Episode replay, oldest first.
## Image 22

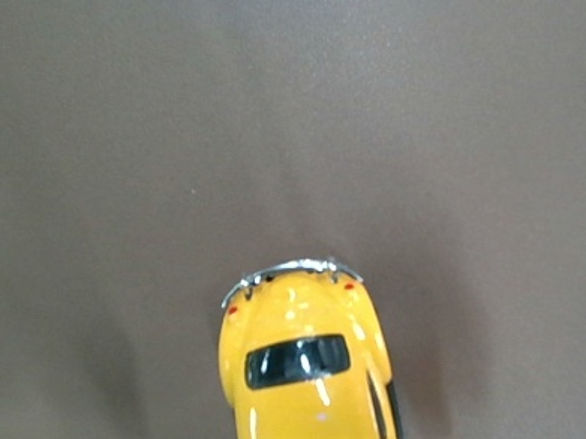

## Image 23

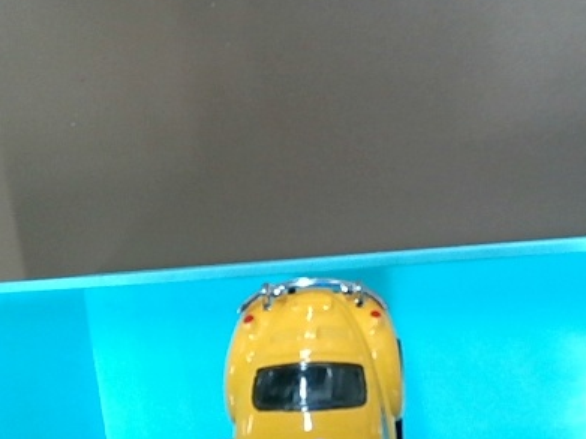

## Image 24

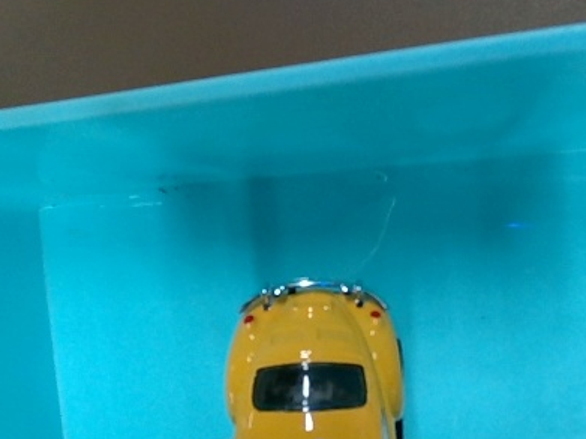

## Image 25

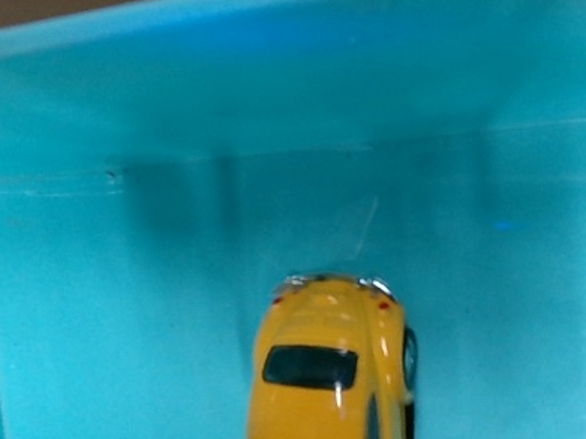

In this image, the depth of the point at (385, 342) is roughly 15 centimetres.
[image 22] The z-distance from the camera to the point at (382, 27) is 17 centimetres.
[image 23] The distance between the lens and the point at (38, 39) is 34 centimetres.
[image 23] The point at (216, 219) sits 31 centimetres from the camera.
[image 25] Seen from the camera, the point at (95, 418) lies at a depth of 22 centimetres.
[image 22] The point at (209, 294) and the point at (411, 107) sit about 8 centimetres from each other.
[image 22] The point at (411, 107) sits 17 centimetres from the camera.
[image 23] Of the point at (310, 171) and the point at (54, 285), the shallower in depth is the point at (54, 285).
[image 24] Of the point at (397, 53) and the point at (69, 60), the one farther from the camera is the point at (69, 60).
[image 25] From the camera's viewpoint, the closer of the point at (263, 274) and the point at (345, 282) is the point at (345, 282).
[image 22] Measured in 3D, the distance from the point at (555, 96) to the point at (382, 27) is 5 centimetres.
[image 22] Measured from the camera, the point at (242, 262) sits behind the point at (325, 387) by 3 centimetres.
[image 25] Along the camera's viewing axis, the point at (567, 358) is 16 centimetres out.
